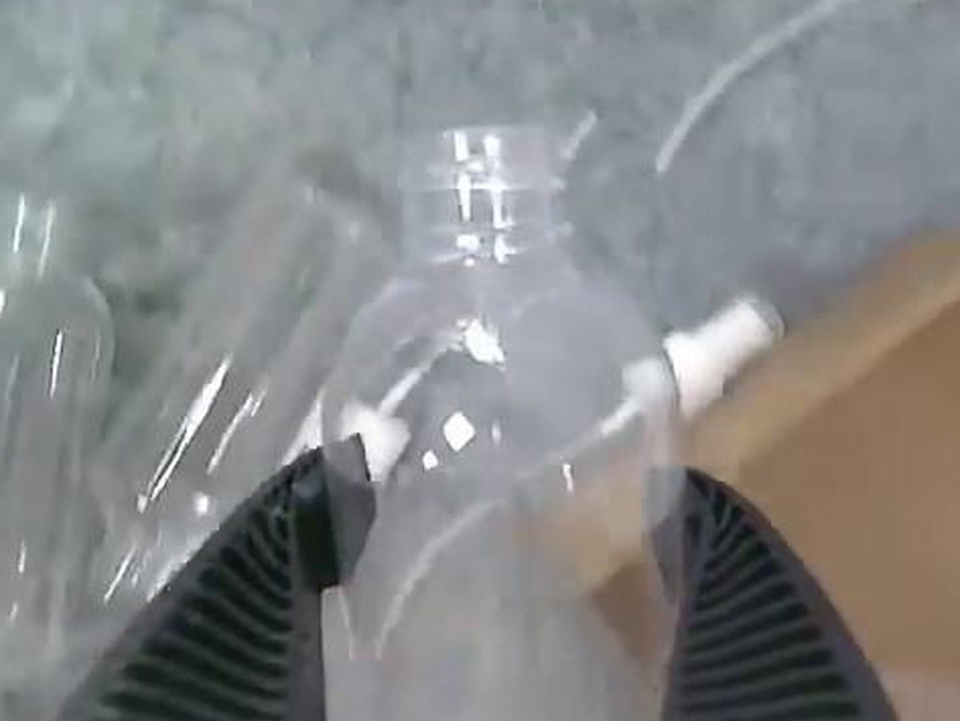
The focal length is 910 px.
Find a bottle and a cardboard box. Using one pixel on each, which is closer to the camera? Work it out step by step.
Bottle: pixel (216, 415), depth ≈ 24.4 cm
Cardboard box: pixel (954, 425), depth ≈ 28.1 cm
Depths: 24.4 < 28.1
Closer to the camera: bottle
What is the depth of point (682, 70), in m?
0.27
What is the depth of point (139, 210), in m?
0.24
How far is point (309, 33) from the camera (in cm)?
25.3
